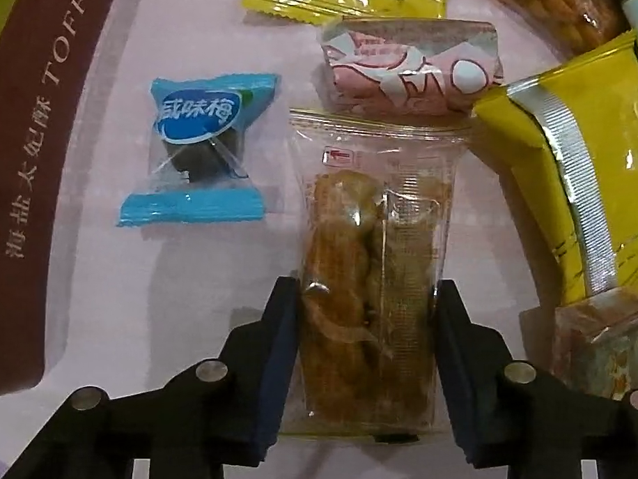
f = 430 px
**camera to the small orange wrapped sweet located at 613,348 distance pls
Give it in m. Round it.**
0.09 m

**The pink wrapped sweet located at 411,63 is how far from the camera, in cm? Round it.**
11 cm

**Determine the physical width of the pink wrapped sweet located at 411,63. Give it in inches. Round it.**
1 in

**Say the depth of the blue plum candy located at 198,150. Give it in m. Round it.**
0.12 m

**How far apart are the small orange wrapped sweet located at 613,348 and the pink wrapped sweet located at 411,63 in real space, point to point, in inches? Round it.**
4 in

